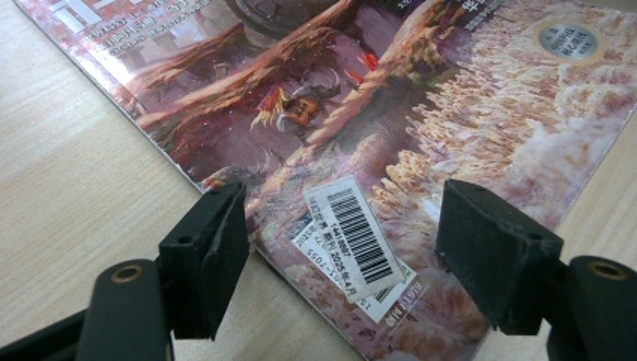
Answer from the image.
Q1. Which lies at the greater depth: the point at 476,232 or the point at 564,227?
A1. Between the point at 476,232 and the point at 564,227, the object deeper in the scene is the point at 564,227.

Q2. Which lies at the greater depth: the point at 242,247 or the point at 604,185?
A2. Between the point at 242,247 and the point at 604,185, the object deeper in the scene is the point at 604,185.

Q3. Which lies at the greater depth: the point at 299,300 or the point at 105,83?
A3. Between the point at 299,300 and the point at 105,83, the object deeper in the scene is the point at 105,83.

